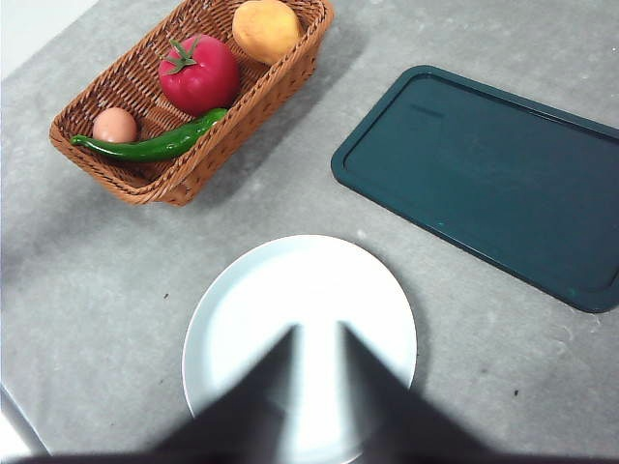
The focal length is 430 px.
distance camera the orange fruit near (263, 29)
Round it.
45 centimeters
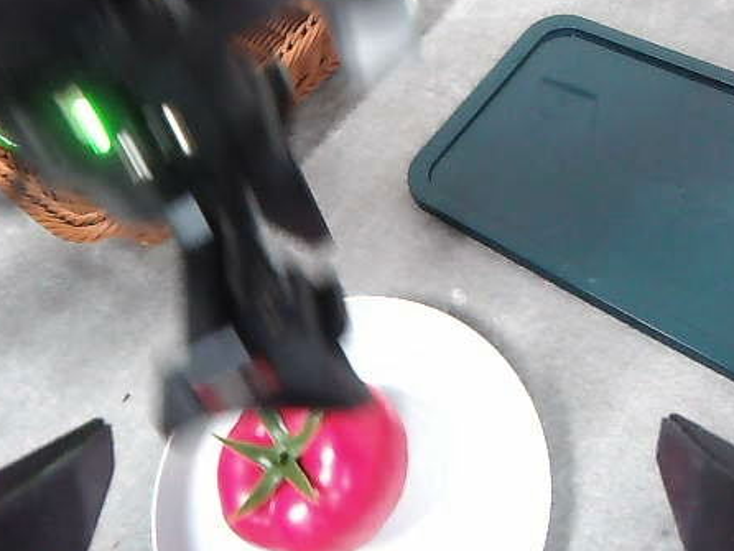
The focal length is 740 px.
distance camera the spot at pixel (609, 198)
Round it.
40 centimeters
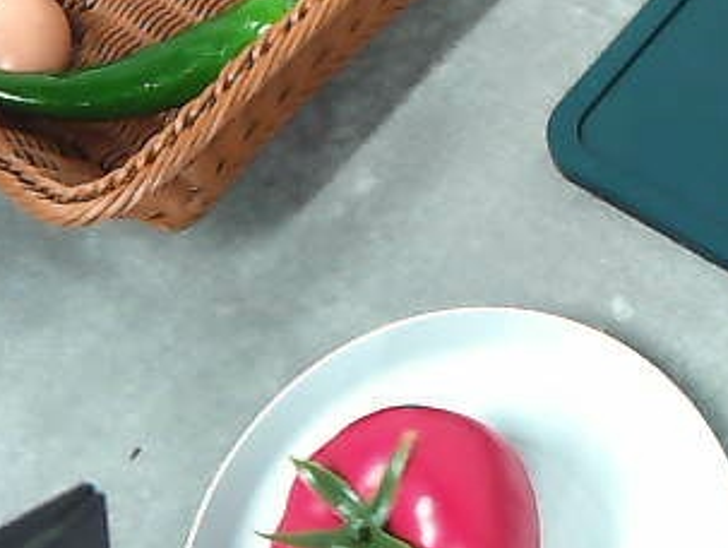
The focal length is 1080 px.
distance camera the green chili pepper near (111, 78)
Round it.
47 centimeters
